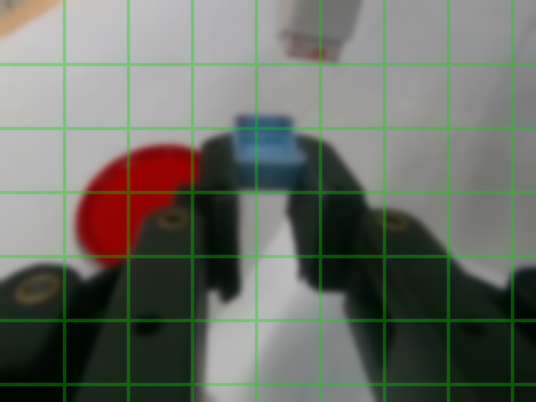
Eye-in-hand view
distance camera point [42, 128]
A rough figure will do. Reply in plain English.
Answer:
24 cm.
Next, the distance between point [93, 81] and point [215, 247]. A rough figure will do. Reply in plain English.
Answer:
Looks like 24 cm.
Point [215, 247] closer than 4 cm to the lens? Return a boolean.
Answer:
false
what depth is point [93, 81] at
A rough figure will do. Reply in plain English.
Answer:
Point [93, 81] sits about 27 cm away.
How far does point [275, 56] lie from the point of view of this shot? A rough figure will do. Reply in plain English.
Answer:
Its depth is about 27 cm.
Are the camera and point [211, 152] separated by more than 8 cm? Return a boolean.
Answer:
true
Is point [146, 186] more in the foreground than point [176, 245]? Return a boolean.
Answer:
false
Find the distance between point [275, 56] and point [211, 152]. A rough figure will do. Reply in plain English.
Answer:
Just about 19 cm.
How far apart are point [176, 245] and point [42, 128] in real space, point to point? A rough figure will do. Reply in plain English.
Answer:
About 23 cm, straight-line.
